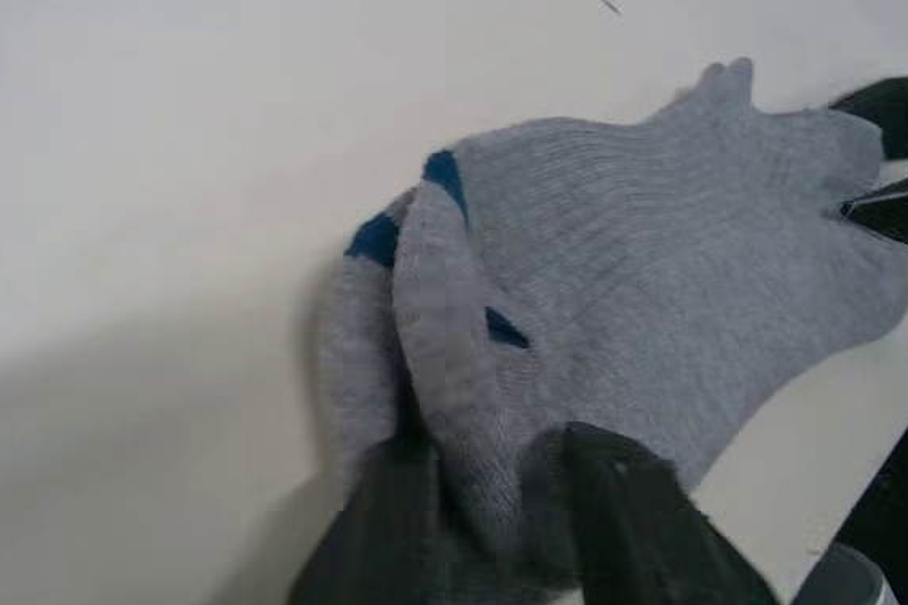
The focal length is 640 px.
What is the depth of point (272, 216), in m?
0.113
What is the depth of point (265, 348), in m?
0.103
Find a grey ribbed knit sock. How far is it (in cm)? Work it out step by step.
Location: (631, 280)
Edges: (475, 137), (725, 446)
Apparent size = √((725 - 475)² + (446 - 137)²) = 397 px
Physical size ≈ 7.9 cm
Depth = focal length × physical size / apparent size = 640 × 7.9 / 397 = 12.7 cm
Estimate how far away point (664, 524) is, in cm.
7.0
